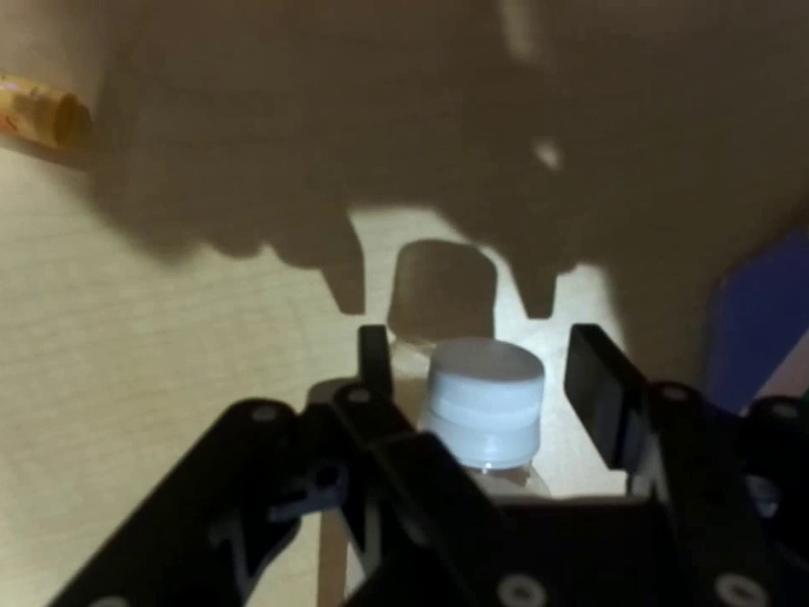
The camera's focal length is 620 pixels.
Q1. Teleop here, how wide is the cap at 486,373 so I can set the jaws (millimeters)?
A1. 30 mm.

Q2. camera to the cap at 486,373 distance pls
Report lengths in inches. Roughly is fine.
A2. 6 in.

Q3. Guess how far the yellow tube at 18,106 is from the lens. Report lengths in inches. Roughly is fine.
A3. 6 in.

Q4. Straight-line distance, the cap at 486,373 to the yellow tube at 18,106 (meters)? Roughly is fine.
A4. 0.14 m.

